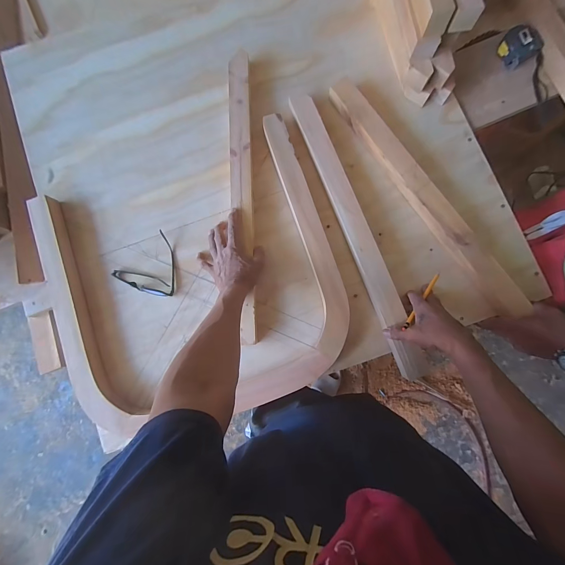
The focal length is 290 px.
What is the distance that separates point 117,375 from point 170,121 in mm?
617

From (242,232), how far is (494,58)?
0.703 meters

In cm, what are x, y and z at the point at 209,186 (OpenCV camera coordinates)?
(-17.3, -22.7, 68.1)

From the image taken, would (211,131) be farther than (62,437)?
No

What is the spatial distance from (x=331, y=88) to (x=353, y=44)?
0.131m

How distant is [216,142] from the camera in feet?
2.314

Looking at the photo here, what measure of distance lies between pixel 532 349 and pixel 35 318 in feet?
3.357

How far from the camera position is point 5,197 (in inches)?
26.08

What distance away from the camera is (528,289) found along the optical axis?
59.5 centimetres

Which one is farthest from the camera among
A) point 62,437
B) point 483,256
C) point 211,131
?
point 62,437

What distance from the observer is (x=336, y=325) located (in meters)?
0.568

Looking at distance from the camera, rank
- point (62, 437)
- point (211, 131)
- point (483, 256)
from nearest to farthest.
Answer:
point (483, 256), point (211, 131), point (62, 437)

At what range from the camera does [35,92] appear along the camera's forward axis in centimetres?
67.3

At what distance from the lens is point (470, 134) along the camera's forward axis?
0.636m

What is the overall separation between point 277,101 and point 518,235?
59.9 centimetres

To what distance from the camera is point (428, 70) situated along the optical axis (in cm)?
56.5

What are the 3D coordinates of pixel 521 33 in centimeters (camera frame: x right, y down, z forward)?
(52.4, -54.6, 63.0)

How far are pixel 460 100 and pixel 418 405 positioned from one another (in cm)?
110.0

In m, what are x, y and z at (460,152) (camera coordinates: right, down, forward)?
(0.387, -0.284, 0.627)

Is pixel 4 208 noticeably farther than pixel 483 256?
Yes

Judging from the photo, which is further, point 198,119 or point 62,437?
point 62,437

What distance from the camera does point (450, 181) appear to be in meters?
0.630

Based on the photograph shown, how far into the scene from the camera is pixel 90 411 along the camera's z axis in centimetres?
57.1
